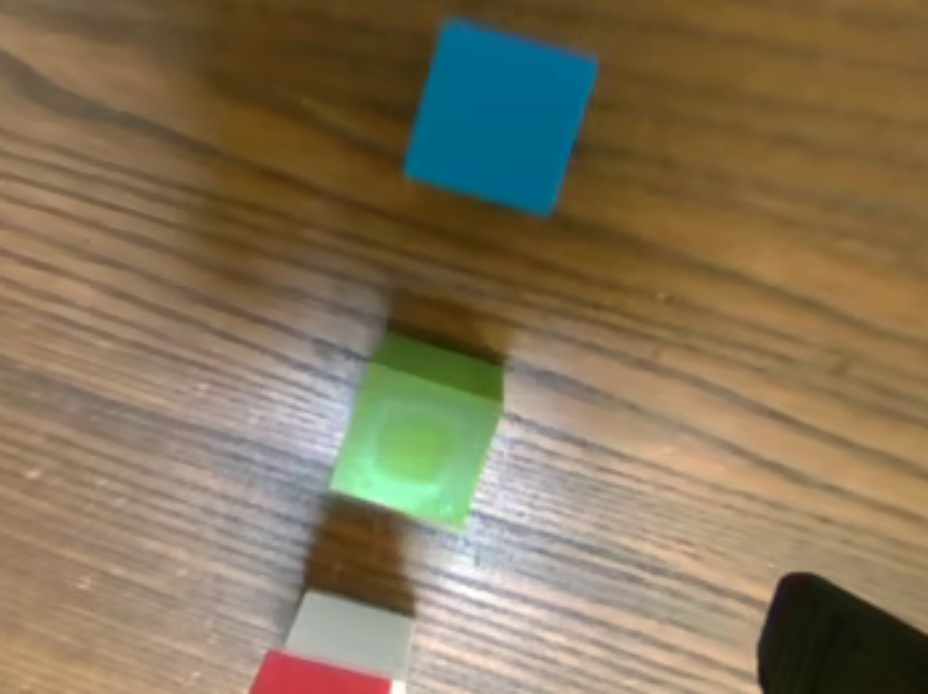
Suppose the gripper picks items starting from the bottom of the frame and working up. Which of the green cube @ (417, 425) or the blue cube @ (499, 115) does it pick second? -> the blue cube
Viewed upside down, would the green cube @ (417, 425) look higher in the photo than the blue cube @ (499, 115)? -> yes
